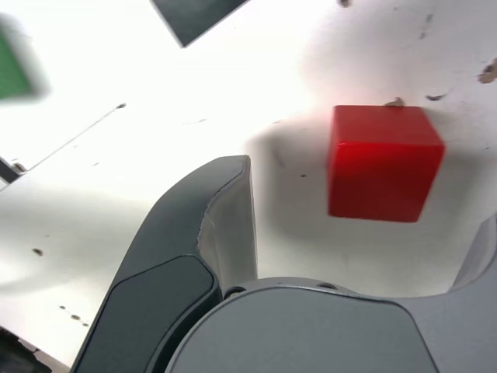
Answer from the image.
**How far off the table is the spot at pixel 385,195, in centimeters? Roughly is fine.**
4cm

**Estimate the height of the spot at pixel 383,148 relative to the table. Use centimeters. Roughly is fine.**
4cm

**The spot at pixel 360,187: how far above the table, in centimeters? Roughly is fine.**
4cm

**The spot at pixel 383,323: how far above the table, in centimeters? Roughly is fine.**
12cm

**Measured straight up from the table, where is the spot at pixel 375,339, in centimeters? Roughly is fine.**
12cm

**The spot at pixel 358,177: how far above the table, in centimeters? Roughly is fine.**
4cm

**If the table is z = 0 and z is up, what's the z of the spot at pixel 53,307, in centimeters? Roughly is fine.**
0cm

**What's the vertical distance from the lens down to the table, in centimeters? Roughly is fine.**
15cm

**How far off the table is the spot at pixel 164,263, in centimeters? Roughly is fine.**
11cm

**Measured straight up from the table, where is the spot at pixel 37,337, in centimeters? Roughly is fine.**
0cm

